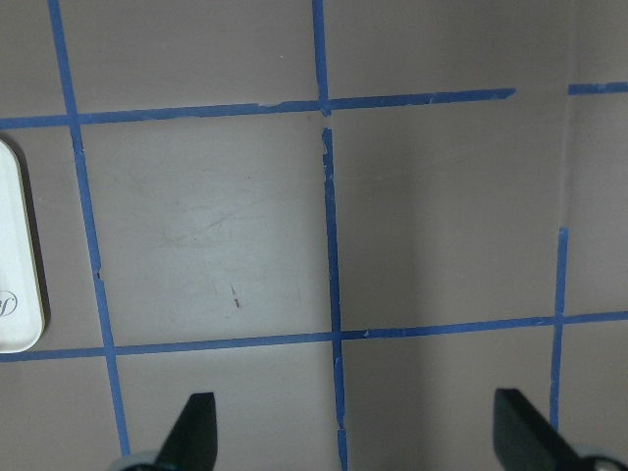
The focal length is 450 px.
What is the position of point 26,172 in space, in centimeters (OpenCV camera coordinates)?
(-28.3, -6.3, 44.2)

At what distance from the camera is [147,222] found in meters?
0.46

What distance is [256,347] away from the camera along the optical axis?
488mm

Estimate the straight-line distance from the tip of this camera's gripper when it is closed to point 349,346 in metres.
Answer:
0.34

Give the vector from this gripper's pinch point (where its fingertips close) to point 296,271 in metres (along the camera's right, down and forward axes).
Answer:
(-0.033, -0.022, 0.311)

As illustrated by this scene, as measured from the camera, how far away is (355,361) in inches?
19.48

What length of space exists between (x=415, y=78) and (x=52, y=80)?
342 mm

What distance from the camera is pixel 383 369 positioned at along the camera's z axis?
49.8 centimetres

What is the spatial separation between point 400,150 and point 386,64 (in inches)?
3.24

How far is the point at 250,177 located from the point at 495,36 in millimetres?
268

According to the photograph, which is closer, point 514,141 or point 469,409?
point 514,141

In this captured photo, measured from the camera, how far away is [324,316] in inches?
19.01

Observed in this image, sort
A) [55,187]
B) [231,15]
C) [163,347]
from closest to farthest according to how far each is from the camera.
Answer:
[231,15]
[55,187]
[163,347]

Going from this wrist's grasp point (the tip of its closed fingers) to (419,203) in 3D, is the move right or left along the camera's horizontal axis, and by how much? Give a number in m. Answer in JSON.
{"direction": "right", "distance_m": 0.092}

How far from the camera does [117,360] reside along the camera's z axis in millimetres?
486

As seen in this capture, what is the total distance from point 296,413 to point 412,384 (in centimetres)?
13.2

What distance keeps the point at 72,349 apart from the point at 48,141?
0.709 ft

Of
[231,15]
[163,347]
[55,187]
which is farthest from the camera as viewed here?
[163,347]

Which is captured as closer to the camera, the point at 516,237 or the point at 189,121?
the point at 189,121

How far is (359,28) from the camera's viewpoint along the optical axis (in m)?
0.42

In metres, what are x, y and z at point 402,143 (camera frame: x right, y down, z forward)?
(0.085, -0.092, 0.447)

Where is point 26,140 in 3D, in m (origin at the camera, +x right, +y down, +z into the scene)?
(-0.278, -0.093, 0.435)

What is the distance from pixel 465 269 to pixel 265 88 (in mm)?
273

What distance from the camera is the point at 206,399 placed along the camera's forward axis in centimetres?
14.0

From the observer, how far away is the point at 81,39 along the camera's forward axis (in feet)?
1.37

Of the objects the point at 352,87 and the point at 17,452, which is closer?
the point at 352,87

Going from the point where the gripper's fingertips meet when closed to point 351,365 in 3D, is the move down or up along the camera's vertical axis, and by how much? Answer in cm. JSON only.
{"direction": "down", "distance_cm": 8.2}
